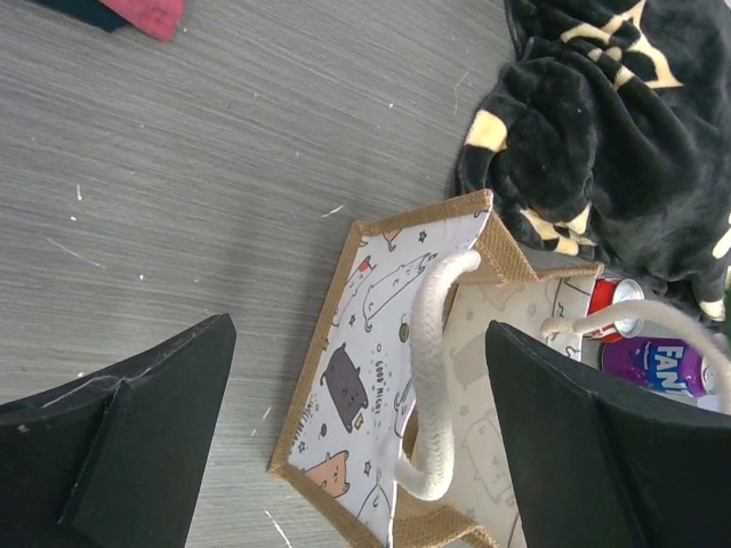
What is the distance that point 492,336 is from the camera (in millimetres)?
143

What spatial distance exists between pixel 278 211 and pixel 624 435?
31.9 cm

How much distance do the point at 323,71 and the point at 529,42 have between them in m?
0.256

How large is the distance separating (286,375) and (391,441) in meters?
0.144

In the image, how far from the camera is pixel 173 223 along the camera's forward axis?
1.051 ft

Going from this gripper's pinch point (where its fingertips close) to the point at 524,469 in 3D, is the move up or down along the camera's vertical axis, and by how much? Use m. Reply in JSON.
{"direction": "down", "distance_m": 0.033}

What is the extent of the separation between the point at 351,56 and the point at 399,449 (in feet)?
1.105

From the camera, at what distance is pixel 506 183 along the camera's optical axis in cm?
46.7

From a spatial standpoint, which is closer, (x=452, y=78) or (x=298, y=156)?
(x=298, y=156)

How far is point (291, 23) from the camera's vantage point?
37.4 cm

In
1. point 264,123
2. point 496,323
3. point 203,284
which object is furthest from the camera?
point 264,123

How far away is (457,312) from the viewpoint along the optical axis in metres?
0.425

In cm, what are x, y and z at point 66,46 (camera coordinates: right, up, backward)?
(-19.7, 15.2, -29.2)

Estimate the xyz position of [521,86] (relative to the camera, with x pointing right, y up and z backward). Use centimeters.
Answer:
(16.9, 20.6, -48.3)

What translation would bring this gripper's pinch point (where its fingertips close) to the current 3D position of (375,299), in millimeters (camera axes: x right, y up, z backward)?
(9, 1, -160)

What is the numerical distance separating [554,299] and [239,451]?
0.862 ft

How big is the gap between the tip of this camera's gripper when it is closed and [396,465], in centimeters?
10.9

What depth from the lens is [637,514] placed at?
0.231 ft

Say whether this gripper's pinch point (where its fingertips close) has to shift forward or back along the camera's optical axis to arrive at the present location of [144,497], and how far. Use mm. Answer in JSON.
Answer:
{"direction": "back", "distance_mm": 60}

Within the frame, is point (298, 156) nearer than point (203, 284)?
No

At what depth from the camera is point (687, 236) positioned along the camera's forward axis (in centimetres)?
49.6

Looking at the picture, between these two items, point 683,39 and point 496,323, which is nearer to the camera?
point 496,323

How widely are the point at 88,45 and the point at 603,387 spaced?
36.1 centimetres

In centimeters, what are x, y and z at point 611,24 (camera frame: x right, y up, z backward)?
(25.7, 26.3, -46.3)

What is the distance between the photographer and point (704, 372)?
18.77 inches

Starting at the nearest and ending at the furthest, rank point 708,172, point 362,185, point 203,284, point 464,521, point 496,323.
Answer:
1. point 496,323
2. point 464,521
3. point 203,284
4. point 362,185
5. point 708,172

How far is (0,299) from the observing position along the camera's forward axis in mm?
269
